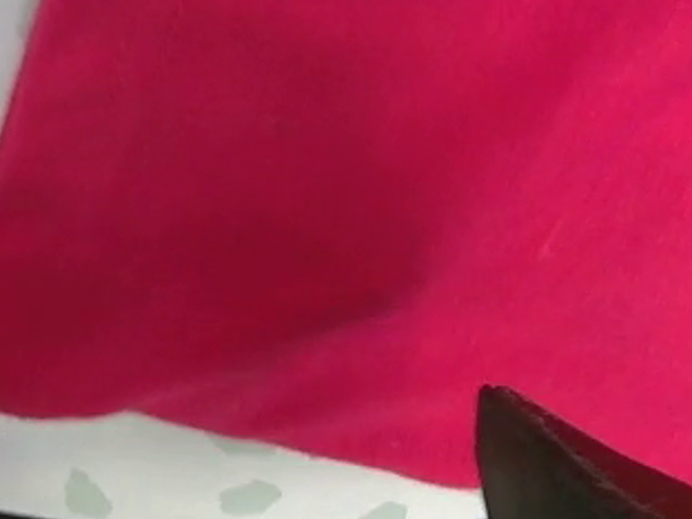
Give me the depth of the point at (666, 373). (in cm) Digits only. 19.9
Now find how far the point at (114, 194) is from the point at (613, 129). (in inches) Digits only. 3.6
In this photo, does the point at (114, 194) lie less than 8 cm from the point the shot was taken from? no
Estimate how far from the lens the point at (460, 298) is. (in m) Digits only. 0.177
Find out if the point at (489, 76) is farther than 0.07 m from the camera yes
